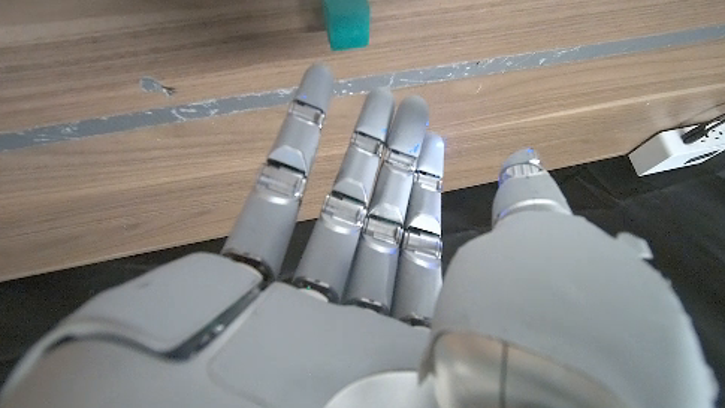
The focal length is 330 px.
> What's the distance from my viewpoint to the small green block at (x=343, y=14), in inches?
8.3
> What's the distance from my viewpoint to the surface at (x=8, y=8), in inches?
7.9
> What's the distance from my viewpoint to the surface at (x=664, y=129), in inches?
20.6
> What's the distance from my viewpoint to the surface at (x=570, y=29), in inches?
11.4
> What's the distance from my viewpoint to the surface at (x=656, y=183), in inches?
22.7
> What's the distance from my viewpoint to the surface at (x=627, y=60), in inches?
13.6
